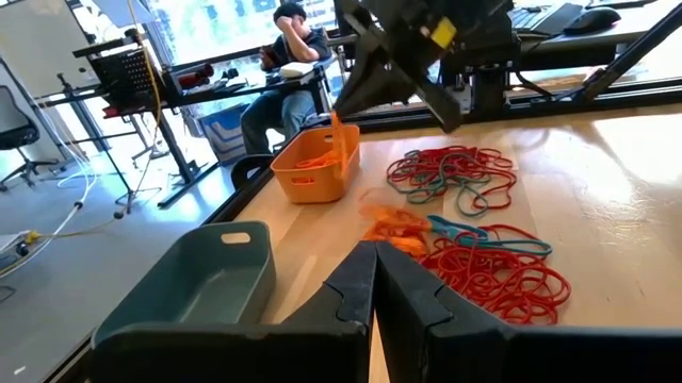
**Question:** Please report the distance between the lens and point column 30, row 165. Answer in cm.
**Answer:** It's 358.7 cm away.

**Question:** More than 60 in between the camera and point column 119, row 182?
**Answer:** yes

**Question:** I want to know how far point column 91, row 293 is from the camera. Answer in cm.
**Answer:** 180.8 cm from the camera.

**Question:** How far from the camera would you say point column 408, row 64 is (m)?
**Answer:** Looks like 0.322 m.

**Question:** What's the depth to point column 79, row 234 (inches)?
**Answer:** The depth is 97.9 in.

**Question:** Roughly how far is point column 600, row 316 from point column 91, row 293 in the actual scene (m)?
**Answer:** About 2.227 m apart.

